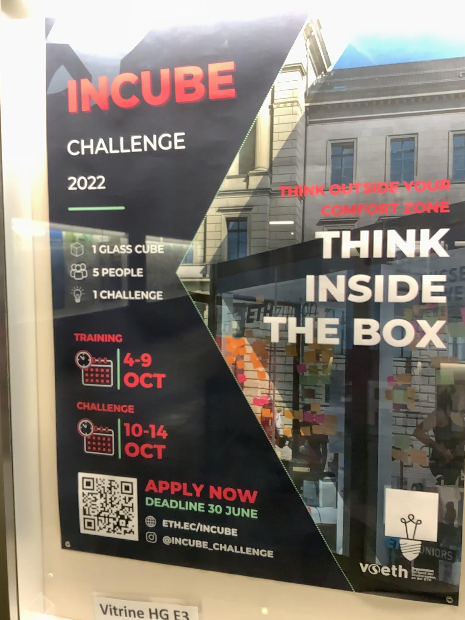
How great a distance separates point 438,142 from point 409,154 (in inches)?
2.1

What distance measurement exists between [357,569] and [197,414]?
0.43m

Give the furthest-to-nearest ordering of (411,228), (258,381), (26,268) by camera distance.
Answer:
(26,268) → (258,381) → (411,228)

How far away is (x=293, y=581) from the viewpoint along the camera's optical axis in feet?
3.54

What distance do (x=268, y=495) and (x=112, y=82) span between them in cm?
89

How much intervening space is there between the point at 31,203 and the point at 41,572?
0.84 meters

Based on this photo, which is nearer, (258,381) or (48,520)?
(258,381)

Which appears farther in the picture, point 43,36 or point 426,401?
point 43,36

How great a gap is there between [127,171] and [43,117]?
24cm

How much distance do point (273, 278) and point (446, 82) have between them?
46 centimetres

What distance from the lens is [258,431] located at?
42.0 inches

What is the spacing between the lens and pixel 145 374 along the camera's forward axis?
112 cm

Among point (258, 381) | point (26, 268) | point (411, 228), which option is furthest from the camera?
point (26, 268)

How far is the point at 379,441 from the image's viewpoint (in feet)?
3.30

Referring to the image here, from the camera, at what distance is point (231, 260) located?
41.2 inches

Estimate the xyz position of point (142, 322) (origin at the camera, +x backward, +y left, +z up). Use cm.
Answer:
(-111, 19, -3)

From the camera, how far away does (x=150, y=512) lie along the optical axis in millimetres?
1148

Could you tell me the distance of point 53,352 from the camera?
1.17 meters

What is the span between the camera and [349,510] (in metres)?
1.03

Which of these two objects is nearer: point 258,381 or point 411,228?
point 411,228

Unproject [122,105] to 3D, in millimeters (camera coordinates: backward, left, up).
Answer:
(-1078, 223, 417)

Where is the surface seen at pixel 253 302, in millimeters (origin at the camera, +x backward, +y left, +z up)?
(-1043, -42, 14)

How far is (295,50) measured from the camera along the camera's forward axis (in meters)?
0.97
